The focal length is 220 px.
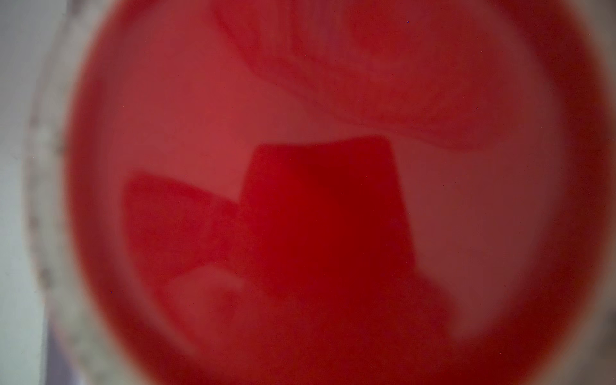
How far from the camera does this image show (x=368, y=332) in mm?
115

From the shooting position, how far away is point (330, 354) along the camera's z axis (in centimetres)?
11.1

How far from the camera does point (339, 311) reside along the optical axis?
11.8 centimetres

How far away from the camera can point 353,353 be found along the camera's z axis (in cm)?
6.5
